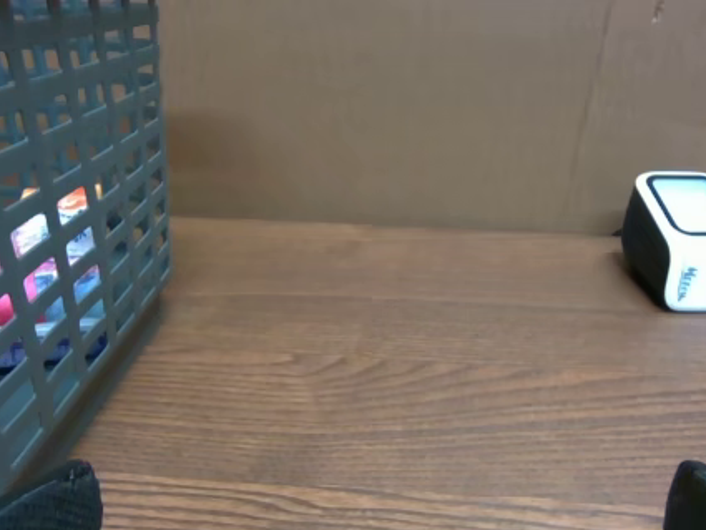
Input: From the jaws, how far left or right is the scanner at <693, 245>? Answer in centimeters.
Output: Approximately 26.4 centimetres to the right.
Input: Moving forward 19 centimetres along where it's aimed, does the hand stay short of the scanner at <693, 245>?
Output: yes
